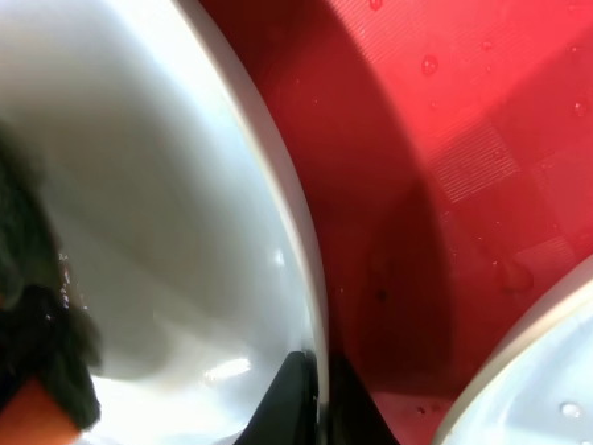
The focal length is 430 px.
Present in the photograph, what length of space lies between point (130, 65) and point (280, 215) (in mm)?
42

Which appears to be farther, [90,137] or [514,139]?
[90,137]

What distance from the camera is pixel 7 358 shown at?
11.0cm

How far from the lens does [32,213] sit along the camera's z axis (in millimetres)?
117

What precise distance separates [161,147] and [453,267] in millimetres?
62

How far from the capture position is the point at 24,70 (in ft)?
0.316

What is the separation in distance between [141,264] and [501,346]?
0.084 meters

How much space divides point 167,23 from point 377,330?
0.071m

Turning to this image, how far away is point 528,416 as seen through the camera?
80mm

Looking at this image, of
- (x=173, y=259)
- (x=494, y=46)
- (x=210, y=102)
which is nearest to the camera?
(x=494, y=46)

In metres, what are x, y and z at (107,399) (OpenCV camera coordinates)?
(-0.059, 0.055, 0.137)

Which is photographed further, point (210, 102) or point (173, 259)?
point (173, 259)

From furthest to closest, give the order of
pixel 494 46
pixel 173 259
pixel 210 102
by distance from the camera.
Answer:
pixel 173 259
pixel 210 102
pixel 494 46

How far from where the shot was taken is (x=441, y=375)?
0.087m

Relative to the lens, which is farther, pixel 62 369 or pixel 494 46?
pixel 62 369

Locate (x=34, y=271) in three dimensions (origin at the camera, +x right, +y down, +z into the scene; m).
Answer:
(-0.070, 0.013, 0.118)

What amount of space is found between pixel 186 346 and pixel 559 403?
3.40 inches

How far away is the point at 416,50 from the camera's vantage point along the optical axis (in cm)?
6.3

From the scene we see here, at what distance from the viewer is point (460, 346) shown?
0.271ft

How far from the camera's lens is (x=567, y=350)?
0.231ft

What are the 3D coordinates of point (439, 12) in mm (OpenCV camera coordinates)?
(20, -30, 59)

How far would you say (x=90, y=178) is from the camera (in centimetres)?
10.4
